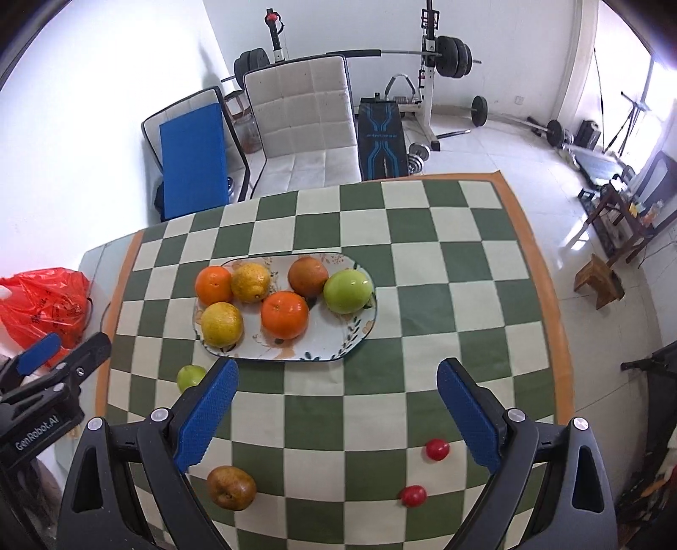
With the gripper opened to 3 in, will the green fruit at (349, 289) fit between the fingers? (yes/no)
yes
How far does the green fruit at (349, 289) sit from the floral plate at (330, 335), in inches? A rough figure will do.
3 in
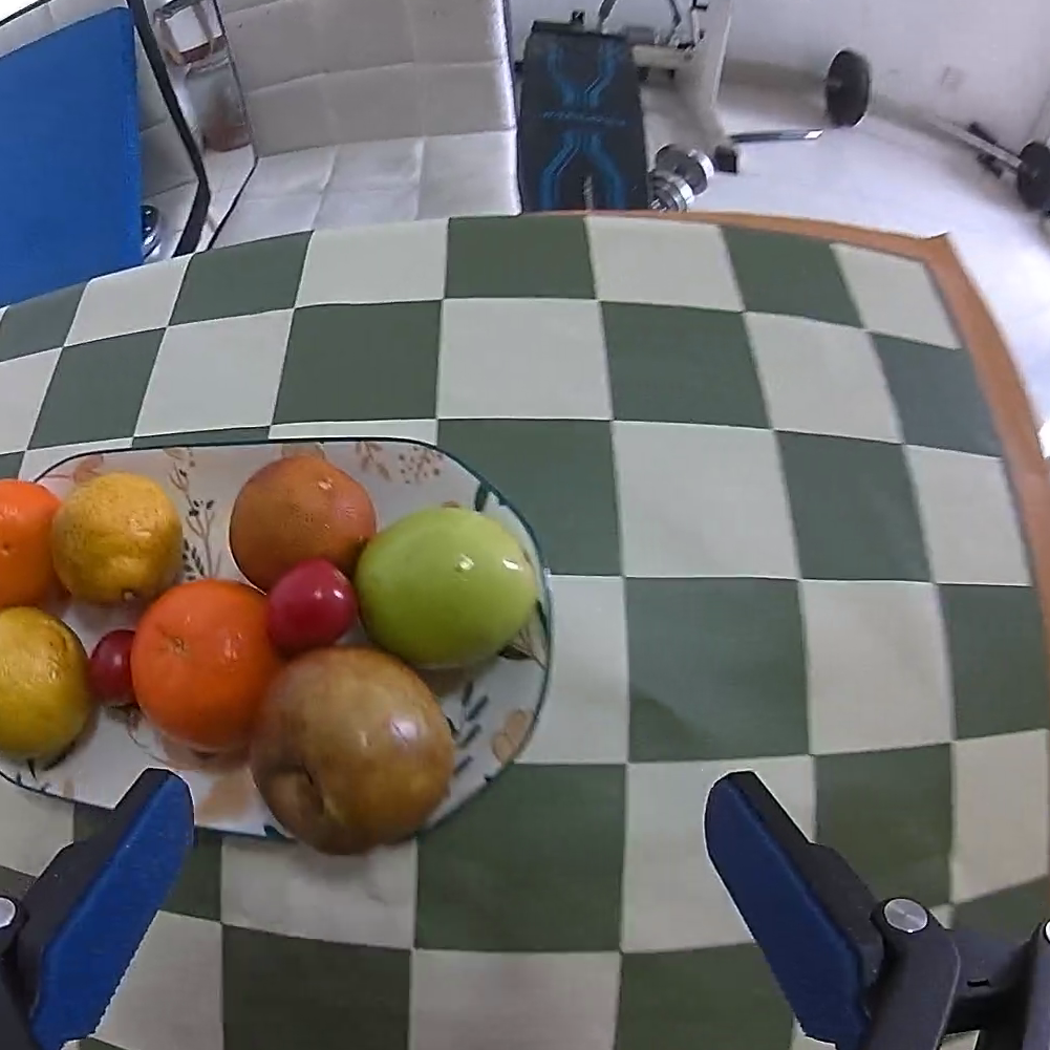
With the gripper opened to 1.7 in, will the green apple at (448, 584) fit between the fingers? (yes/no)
no
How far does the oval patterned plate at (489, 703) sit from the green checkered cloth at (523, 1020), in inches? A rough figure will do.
5 in
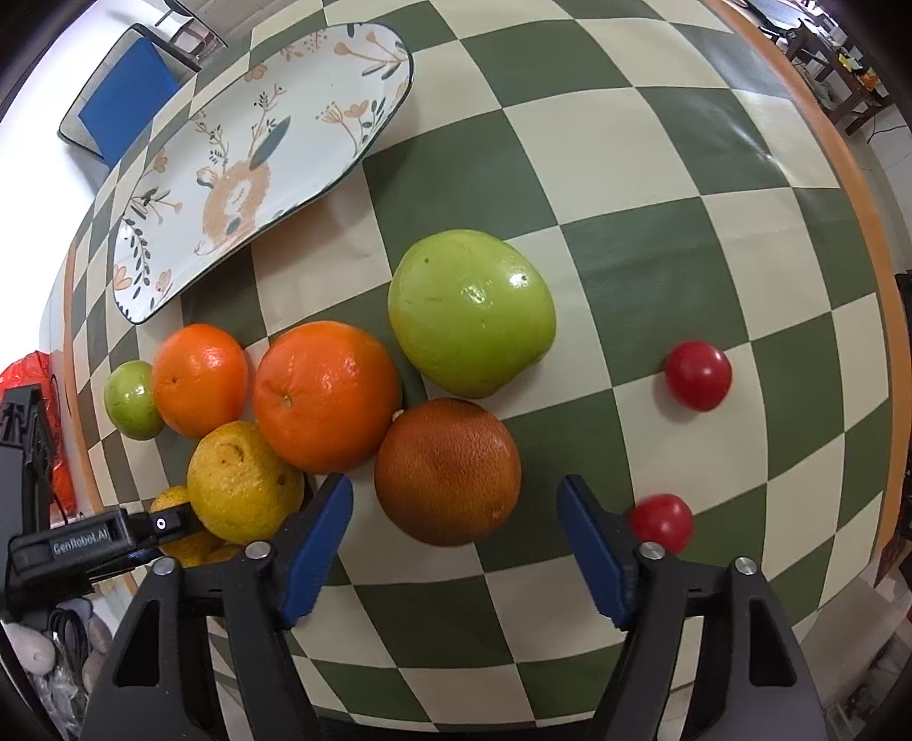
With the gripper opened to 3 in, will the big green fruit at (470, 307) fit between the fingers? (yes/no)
yes
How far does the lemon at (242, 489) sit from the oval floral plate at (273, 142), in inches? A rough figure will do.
8 in
